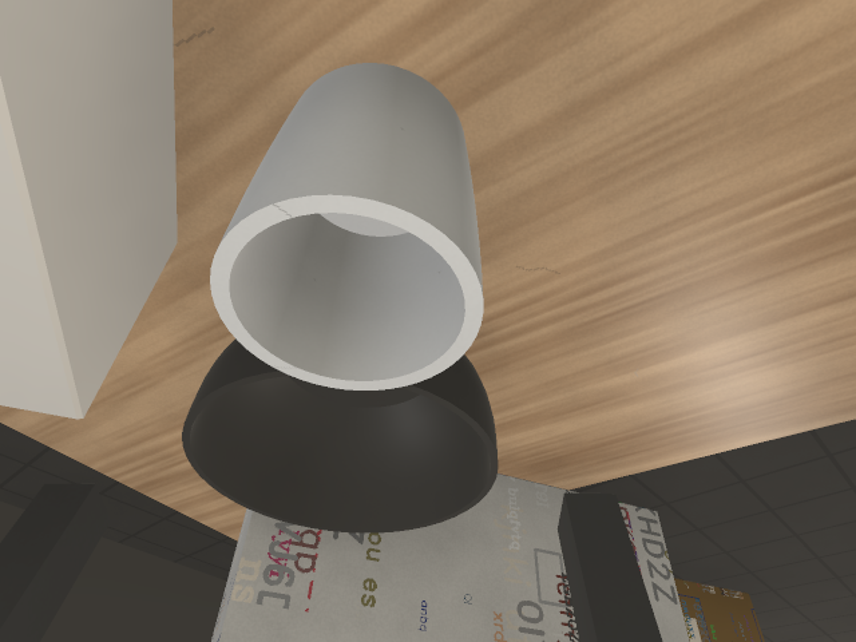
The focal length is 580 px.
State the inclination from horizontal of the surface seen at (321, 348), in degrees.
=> 89
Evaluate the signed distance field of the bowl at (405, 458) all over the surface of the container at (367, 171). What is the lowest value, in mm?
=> 8
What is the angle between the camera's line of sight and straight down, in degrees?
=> 46
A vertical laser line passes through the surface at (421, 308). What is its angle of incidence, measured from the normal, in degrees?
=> 88
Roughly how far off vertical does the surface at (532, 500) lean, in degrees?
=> 0
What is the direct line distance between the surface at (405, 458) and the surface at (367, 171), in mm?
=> 133
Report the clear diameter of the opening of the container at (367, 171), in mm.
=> 40
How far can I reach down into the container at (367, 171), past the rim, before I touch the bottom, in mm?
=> 44
